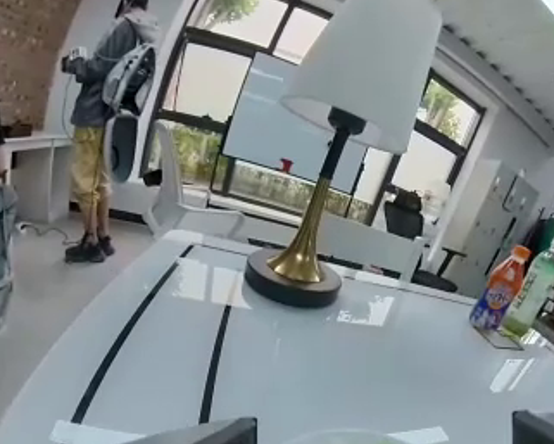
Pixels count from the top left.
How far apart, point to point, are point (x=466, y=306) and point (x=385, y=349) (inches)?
13.2 in
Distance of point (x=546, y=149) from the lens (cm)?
233.9 cm
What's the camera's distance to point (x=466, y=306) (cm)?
41.5 cm
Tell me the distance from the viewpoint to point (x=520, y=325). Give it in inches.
12.1 in
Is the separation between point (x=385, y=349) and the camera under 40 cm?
yes
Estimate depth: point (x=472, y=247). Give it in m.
2.313 m
